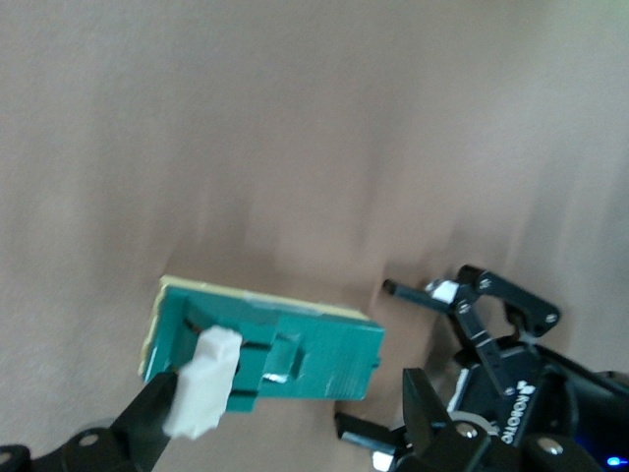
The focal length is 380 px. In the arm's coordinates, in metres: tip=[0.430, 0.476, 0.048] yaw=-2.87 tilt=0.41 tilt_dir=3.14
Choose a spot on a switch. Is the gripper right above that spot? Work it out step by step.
Switch: pixel (271, 355)
Going straight down, the gripper lands at: (276, 351)
Error right in the image ≈ -0.001 m
Error up in the image ≈ -0.002 m
Image right, in the arm's axes = (cos(yaw), sin(yaw)) = (cos(-2.87), sin(-2.87)) = (-0.963, -0.268)
Image up, in the arm's axes = (-sin(yaw), cos(yaw)) = (0.268, -0.963)
Move = error right × image right + error up × image up = -0.001 × (-0.963, -0.268) + (-0.002) × (0.268, -0.963) = (0.000, 0.002) m
Target = tip + move = (0.430, 0.476) + (0.000, 0.002) = (0.430, 0.478) m
Distance to move = √(0.000² + 0.002²) = 0.002 m
Lined up (within 0.02 m)? 0.002 < 0.02, so yes
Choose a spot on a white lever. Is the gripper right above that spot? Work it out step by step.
White lever: pixel (200, 383)
Going straight down, the gripper lands at: (276, 351)
Error right in the image ≈ -0.038 m
Error up in the image ≈ 0.015 m (measured parallel to the ground, though from here the point appears below the landing spot)
Image right, in the arm's axes = (cos(yaw), sin(yaw)) = (cos(-2.87), sin(-2.87)) = (-0.963, -0.268)
Image up, in the arm's axes = (-sin(yaw), cos(yaw)) = (0.268, -0.963)
Move = error right × image right + error up × image up = -0.038 × (-0.963, -0.268) + 0.015 × (0.268, -0.963) = (0.041, -0.004) m
Target = tip + move = (0.430, 0.476) + (0.041, -0.004) = (0.471, 0.472) m
Distance to move = √(0.041² + (-0.004)²) = 0.041 m
Lined up (within 0.02 m)? 0.041 ≥ 0.02, so no
